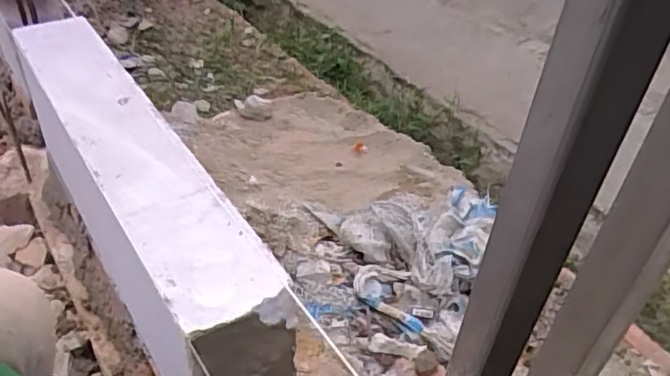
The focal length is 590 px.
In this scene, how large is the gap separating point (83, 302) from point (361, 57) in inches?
48.34

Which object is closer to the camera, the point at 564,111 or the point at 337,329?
the point at 564,111

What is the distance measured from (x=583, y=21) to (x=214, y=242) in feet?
1.057

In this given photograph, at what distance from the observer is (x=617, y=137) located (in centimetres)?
43.7

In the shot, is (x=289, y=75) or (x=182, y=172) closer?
(x=182, y=172)

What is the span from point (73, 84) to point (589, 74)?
0.570 m

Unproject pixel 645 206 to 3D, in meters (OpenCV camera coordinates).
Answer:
(0.185, 0.011, 0.364)

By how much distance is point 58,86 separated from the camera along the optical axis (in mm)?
678

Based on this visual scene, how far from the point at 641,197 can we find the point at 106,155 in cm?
46.9

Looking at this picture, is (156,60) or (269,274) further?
(156,60)

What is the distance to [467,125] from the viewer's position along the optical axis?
150.7cm

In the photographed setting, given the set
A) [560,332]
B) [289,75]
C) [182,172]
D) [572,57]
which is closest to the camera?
[572,57]

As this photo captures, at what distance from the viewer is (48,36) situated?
0.772 meters

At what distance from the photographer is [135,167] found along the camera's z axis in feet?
1.876

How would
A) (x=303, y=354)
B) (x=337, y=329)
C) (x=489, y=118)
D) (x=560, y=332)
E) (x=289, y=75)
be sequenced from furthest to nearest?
(x=289, y=75) → (x=489, y=118) → (x=337, y=329) → (x=303, y=354) → (x=560, y=332)

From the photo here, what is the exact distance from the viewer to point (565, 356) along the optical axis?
458mm

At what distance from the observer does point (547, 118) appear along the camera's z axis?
0.393 metres

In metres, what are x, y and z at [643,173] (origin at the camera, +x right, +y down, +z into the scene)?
(0.177, -0.008, 0.350)

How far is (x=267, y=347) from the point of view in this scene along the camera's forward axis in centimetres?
48.4

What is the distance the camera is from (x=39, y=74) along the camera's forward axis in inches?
27.13

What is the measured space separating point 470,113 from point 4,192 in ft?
3.540

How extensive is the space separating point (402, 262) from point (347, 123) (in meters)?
0.447

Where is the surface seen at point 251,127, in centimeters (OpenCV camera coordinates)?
(-18.6, -13.4, 129.5)
